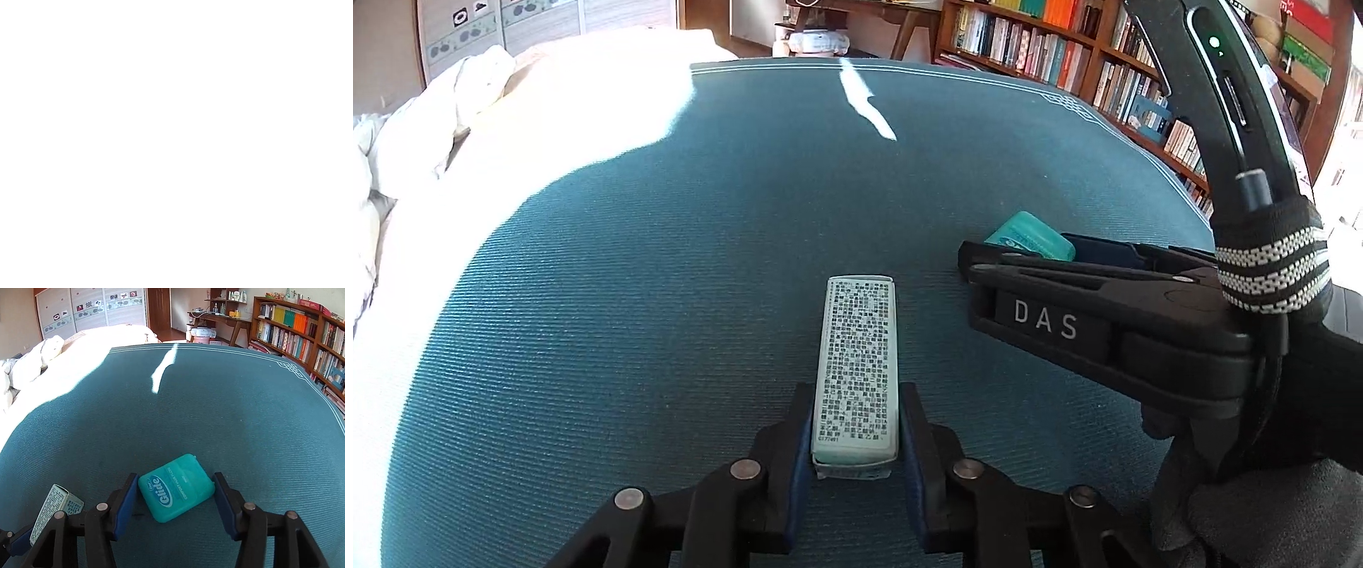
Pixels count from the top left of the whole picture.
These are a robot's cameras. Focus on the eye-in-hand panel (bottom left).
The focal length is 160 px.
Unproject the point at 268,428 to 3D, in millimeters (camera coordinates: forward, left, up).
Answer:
(153, -109, 1)

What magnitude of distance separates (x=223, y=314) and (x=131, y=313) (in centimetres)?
181.9

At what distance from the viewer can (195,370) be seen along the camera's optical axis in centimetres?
24.6

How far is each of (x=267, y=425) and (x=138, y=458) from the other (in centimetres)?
14.6

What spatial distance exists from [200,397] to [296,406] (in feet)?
0.508

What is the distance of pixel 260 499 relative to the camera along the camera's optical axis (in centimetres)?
10.1

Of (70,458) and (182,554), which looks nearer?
(182,554)

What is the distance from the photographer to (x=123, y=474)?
126mm

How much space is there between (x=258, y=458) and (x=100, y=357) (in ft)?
1.322

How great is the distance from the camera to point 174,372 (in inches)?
9.58

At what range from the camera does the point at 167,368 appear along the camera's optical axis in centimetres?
25.4

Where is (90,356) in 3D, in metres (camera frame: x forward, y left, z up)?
(0.368, 0.236, 0.210)

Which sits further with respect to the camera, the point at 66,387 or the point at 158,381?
the point at 66,387

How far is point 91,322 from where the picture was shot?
2226 millimetres

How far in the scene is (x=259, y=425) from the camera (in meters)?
0.157

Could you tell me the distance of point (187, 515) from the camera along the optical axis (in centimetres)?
10.0

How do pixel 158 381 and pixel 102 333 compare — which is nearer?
pixel 158 381
